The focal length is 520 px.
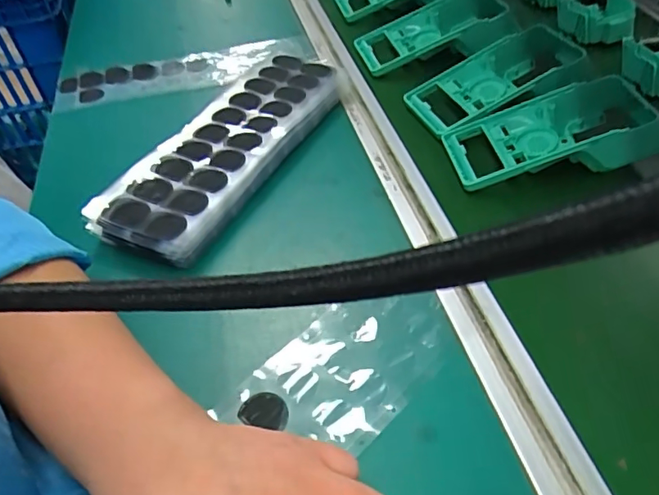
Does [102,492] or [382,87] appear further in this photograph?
[382,87]

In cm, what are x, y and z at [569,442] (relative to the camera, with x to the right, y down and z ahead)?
(13.7, 11.2, 29.2)

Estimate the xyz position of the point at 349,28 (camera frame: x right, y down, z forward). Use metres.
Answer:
(0.029, -0.302, 0.722)

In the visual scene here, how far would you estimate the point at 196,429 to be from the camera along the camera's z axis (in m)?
0.24

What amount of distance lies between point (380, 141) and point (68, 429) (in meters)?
0.37

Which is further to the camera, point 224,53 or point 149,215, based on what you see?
point 224,53

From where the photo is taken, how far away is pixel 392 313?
0.36 m

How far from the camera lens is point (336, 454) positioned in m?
0.25

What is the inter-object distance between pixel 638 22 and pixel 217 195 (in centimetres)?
56.2

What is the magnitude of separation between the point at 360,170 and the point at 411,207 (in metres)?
0.07

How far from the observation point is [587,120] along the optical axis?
49.4 centimetres

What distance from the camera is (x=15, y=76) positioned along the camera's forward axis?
77.8cm

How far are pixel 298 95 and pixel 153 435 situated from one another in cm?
40.6

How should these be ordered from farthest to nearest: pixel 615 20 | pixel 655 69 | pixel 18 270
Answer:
pixel 615 20 > pixel 655 69 > pixel 18 270

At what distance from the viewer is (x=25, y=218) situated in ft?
1.08

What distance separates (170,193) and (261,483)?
27.0cm

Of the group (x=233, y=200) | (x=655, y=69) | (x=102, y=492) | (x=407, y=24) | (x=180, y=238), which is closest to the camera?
(x=102, y=492)

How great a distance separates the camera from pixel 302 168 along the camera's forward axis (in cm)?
48.2

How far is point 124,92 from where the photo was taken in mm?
615

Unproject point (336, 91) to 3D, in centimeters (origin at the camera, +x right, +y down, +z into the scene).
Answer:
(0.7, -17.3, 58.0)

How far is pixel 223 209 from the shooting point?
0.42 meters

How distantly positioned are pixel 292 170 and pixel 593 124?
11.57 inches

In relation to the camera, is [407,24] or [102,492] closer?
[102,492]
